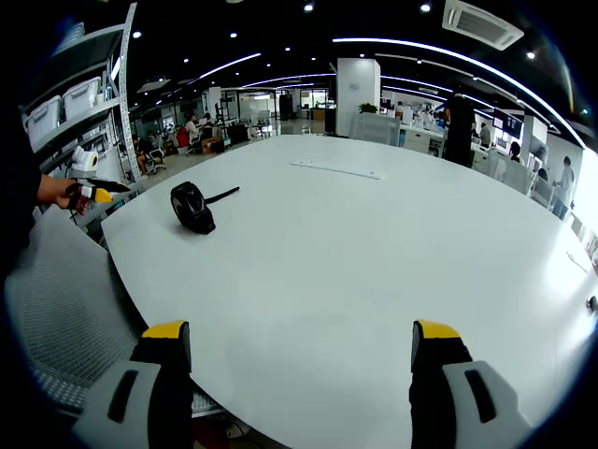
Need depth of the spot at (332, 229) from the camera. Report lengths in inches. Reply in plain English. Looking through the camera, the spot at (332, 229) is about 13.0 in away.
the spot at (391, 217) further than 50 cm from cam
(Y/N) N
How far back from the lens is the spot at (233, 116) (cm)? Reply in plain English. In camera coordinates, the spot at (233, 116) has a depth of 504.1 cm.
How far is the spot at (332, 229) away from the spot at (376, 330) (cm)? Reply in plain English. Taking depth into account, the spot at (332, 229) and the spot at (376, 330) are 18.6 cm apart.
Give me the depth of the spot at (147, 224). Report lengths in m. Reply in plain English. The z-distance from the camera to the spot at (147, 224) is 0.372 m.
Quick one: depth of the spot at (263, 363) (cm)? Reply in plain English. The z-distance from the camera to the spot at (263, 363) is 15.8 cm.
